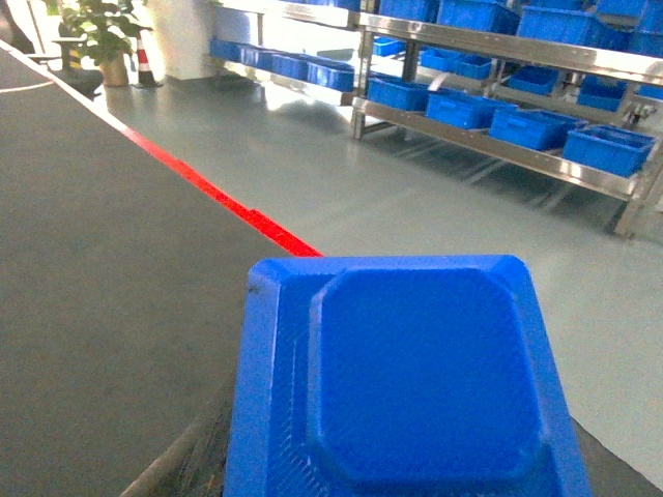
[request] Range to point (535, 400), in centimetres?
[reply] 6.1 cm
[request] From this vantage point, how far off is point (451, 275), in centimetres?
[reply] 6.7 cm
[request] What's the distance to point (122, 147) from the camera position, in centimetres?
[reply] 90.2 cm
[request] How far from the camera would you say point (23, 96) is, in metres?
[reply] 1.124 m
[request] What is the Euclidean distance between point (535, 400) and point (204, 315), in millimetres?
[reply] 470 mm
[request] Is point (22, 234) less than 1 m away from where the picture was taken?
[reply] yes
